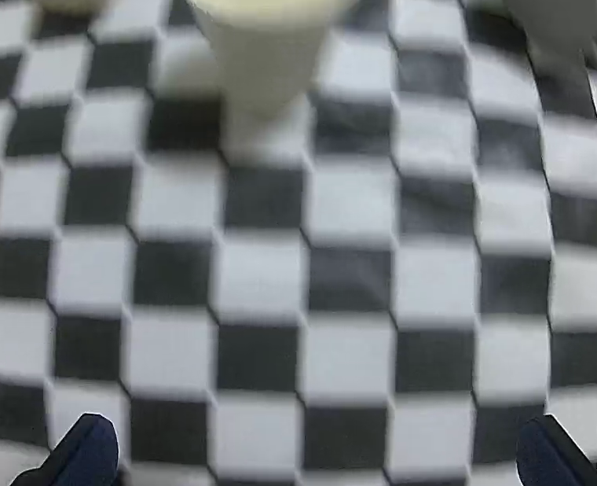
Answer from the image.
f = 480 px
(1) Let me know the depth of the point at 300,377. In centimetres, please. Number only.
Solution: 22.1
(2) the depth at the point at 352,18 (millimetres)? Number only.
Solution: 253
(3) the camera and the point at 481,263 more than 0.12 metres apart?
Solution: yes
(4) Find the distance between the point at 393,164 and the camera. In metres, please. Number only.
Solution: 0.239
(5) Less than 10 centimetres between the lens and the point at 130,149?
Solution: no
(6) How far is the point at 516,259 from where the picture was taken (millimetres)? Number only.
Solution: 234
